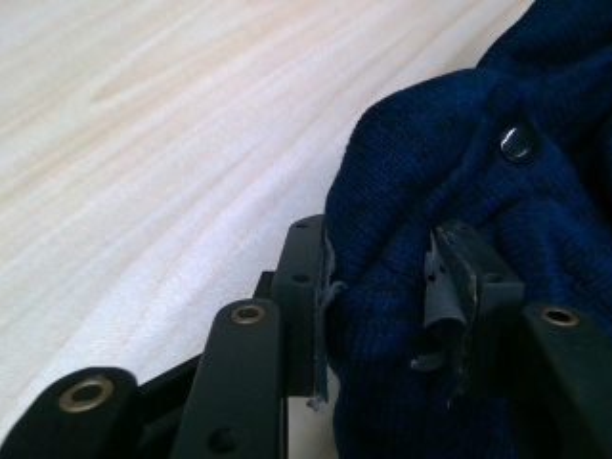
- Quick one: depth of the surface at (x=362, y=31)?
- Roughly 17.2cm.
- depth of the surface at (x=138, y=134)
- Roughly 15.2cm.
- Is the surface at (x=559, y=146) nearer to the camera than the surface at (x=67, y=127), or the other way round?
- The surface at (x=559, y=146).
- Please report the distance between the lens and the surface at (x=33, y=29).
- Roughly 17.0cm.
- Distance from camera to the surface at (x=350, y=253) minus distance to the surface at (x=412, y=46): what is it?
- Roughly -7.6cm.
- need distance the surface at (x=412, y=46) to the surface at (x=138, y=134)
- Roughly 11.3cm.
